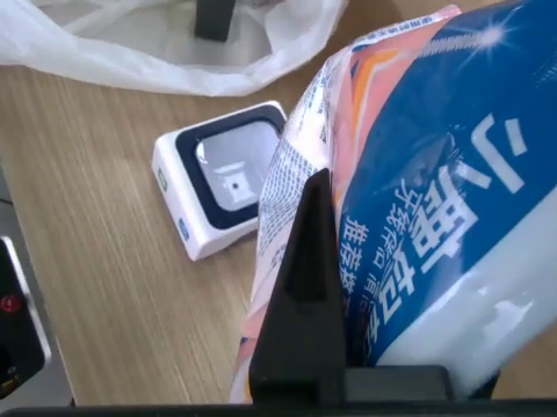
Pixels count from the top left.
**Find the distance between the surface at (250, 137) and the camera. Measure in centimetres. Round it.**
It's 30cm away.

**What distance is the surface at (221, 127) from the camera at? Measure in centimetres. Round it.**
30cm.

**Distance from the surface at (250, 137) to the surface at (510, 293)? Measure in centimetres. Round it.**
Approximately 26cm.

